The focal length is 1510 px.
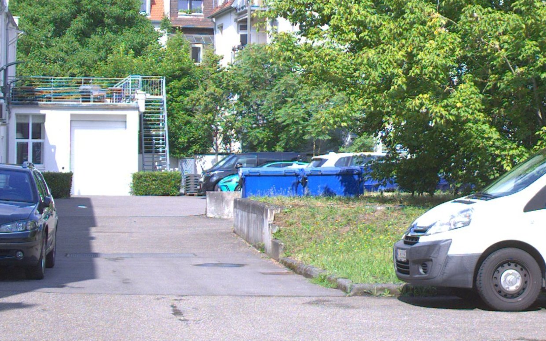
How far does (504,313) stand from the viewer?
14761 millimetres

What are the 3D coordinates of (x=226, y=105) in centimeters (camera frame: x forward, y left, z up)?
(7386, 229, 317)

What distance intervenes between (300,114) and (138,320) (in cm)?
5762

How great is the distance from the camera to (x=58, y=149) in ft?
219

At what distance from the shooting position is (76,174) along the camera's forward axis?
66.6 m

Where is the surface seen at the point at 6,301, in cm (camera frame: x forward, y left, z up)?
(1586, 279, -136)

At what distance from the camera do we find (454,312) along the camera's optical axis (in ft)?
48.6

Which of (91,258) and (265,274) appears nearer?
(265,274)

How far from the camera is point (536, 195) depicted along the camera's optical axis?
1569 centimetres

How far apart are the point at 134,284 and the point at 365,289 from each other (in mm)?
2885

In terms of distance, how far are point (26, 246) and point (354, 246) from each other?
6.11m

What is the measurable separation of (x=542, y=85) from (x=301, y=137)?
47.4 meters

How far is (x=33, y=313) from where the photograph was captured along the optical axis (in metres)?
14.7

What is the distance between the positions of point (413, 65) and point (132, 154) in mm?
44607

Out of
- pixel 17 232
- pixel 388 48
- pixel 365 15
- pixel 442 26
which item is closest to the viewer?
pixel 17 232

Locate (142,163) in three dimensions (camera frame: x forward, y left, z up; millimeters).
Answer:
(66903, 5753, 305)

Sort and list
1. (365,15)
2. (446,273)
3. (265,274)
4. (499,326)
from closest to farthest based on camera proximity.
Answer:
(499,326), (446,273), (265,274), (365,15)

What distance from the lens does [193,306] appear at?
15.6m

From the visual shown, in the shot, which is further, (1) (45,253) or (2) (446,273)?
(1) (45,253)

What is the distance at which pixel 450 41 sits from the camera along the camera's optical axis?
76.0 feet

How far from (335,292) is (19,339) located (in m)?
5.85

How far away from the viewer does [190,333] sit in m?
12.8

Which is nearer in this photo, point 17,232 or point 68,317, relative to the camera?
point 68,317
